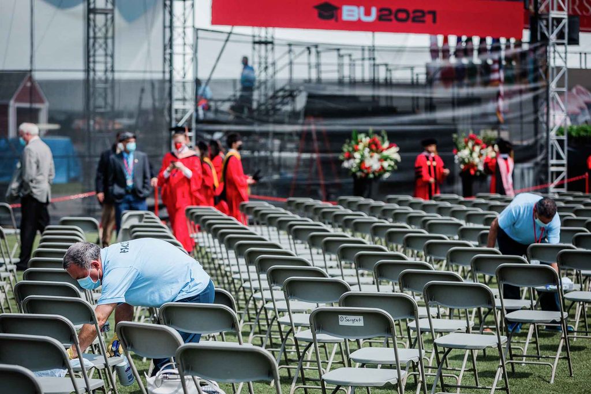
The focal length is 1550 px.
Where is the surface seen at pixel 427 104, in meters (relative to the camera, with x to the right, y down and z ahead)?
(2.53, -1.76, 29.57)

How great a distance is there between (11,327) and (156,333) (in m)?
0.84

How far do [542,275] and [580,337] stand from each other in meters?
1.63

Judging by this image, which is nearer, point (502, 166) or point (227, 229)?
point (227, 229)

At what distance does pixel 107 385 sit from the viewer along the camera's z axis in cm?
933

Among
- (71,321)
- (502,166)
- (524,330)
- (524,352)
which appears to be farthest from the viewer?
(502,166)

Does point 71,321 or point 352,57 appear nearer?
point 71,321

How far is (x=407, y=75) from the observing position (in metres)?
29.1

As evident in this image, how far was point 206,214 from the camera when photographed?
17.4 m

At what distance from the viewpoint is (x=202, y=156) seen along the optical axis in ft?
70.9

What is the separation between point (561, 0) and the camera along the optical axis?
29013mm

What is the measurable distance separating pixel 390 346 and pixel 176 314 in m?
4.27

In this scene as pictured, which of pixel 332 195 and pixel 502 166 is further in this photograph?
pixel 332 195

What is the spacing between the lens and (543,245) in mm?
11166

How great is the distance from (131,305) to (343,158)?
20194mm

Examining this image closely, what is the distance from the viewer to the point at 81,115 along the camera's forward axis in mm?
25303

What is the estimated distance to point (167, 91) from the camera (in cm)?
2589

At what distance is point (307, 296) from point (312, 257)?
5.66 metres

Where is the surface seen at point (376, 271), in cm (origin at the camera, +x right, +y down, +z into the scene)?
(51, 48, 988)

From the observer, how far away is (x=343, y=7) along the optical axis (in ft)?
90.0

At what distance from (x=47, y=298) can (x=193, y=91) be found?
17.8 metres

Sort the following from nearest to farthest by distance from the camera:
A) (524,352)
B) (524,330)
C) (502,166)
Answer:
(524,352) < (524,330) < (502,166)

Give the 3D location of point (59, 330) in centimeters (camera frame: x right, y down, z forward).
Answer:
(-103, 58, 676)
